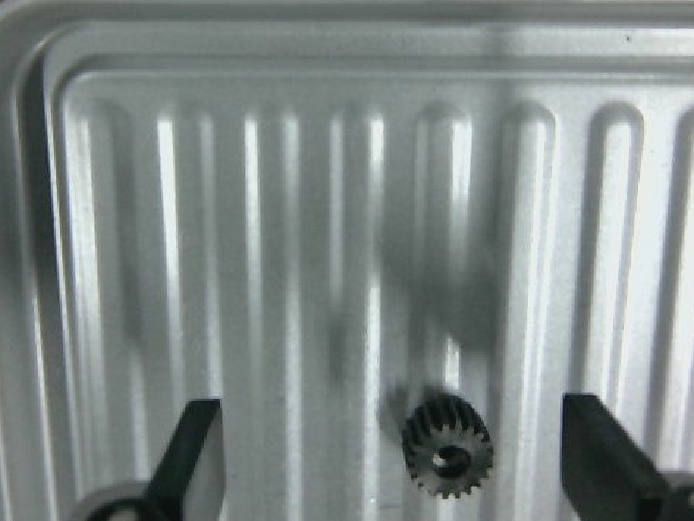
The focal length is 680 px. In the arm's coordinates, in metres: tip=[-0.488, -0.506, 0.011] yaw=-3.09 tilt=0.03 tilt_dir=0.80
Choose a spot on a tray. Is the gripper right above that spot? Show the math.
Tray: pixel (311, 203)
Where the gripper would land: (386, 396)
Gap right in the image ≈ -0.017 m
Gap up in the image ≈ 0.051 m
Image right, in the arm's axes = (cos(yaw), sin(yaw)) = (cos(-3.09), sin(-3.09)) = (-0.999, -0.052)
Image up, in the arm's axes = (-sin(yaw), cos(yaw)) = (0.052, -0.999)
Move = gap right · image right + gap up · image up = -0.017 · (-0.999, -0.052) + 0.051 · (0.052, -0.999) = (0.020, -0.050) m
New position = tip + move = (-0.488, -0.506) + (0.020, -0.050) = (-0.468, -0.556) m
Length of the move = √(0.020² + (-0.050)²) = 0.054 m
Lined up (within 0.02 m)? 0.054 ≥ 0.02, so no
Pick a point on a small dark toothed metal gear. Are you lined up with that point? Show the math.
Small dark toothed metal gear: pixel (445, 438)
Where the gripper would land: (386, 396)
Gap right in the image ≈ 0.014 m
Gap up in the image ≈ -0.006 m
Image right, in the arm's axes = (cos(yaw), sin(yaw)) = (cos(-3.09), sin(-3.09)) = (-0.999, -0.052)
Image up, in the arm's axes = (-sin(yaw), cos(yaw)) = (0.052, -0.999)
Move = gap right · image right + gap up · image up = 0.014 · (-0.999, -0.052) + (-0.006) · (0.052, -0.999) = (-0.014, 0.005) m
New position = tip + move = (-0.488, -0.506) + (-0.014, 0.005) = (-0.502, -0.501) m
Length of the move = √((-0.014)² + 0.005²) = 0.015 m
Lined up (within 0.02 m)? 0.015 < 0.02, so yes
